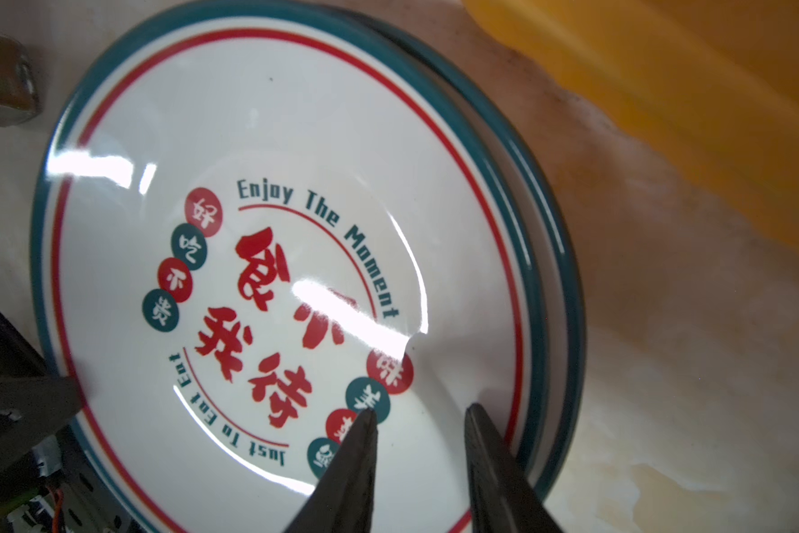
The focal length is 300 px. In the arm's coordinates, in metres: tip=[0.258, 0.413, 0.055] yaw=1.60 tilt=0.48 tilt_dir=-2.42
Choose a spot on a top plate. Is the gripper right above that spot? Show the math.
Top plate: pixel (277, 220)
Spot straight below the gripper: (424, 410)
Offset right in the image ≈ -0.054 m
Offset up in the image ≈ 0.059 m
Image right, in the arm's axes = (cos(yaw), sin(yaw)) = (cos(1.60), sin(1.60)) = (-0.029, 1.000)
Image up, in the arm's axes = (-sin(yaw), cos(yaw)) = (-1.000, -0.029)
Move = offset right × image right + offset up × image up = -0.054 × (-0.029, 1.000) + 0.059 × (-1.000, -0.029) = (-0.057, -0.056) m
Goal = tip + move = (0.258, 0.413) + (-0.057, -0.056) = (0.201, 0.357) m
Length of the move = √((-0.057)² + (-0.056)²) = 0.080 m
Lined up (within 0.02 m)? 0.080 ≥ 0.02, so no
